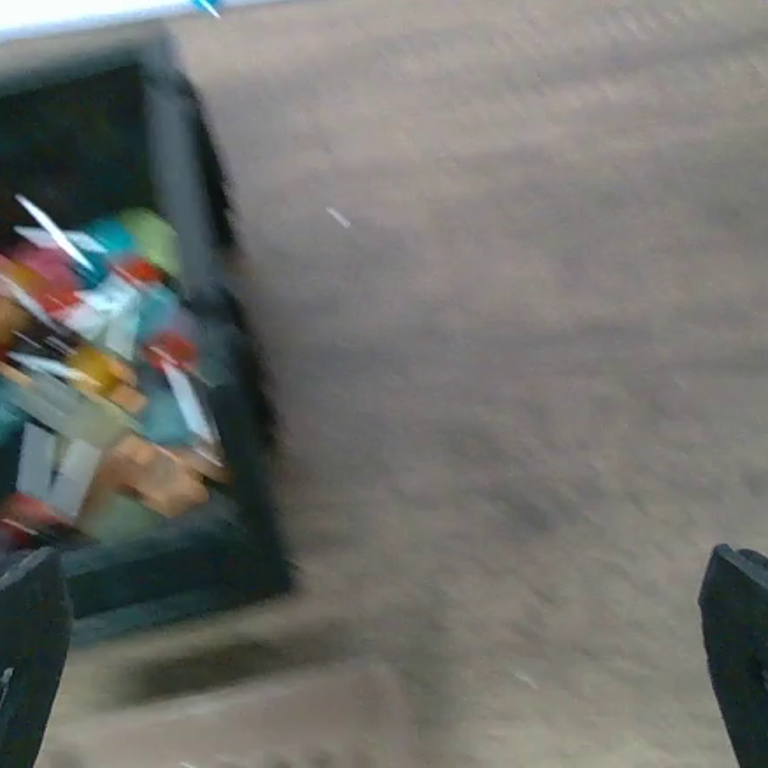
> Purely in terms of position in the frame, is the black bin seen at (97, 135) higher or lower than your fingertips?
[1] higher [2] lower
[1]
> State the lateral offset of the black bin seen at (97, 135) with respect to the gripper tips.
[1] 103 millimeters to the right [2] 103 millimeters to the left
[2]
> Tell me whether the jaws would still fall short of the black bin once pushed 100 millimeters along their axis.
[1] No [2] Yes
[2]
